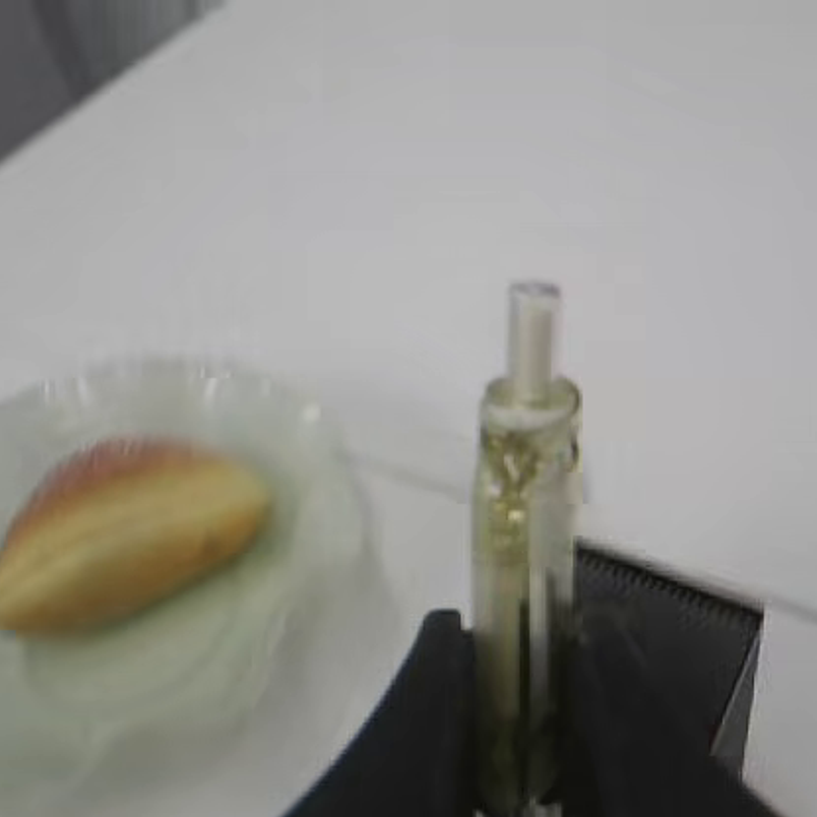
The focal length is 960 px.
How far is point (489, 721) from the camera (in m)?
0.11
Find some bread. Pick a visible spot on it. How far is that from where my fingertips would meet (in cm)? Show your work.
Where the fingertips would meet: pixel (514, 637), depth ≈ 12.1 cm
Bread: pixel (132, 520), depth ≈ 40.5 cm
Forward = object depth - fingertip depth = 40.5 - 12.1 = 28.4 cm
Right of the fingertips ≈ -16.2 cm
Down from the fingertips ≈ 1.0 cm
Total distance = √(forward² + right² + down²) = √(28.4² + (-16.2)² + 1.0²) = 32.7 cm
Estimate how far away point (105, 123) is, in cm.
79.6
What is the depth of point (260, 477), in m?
0.47
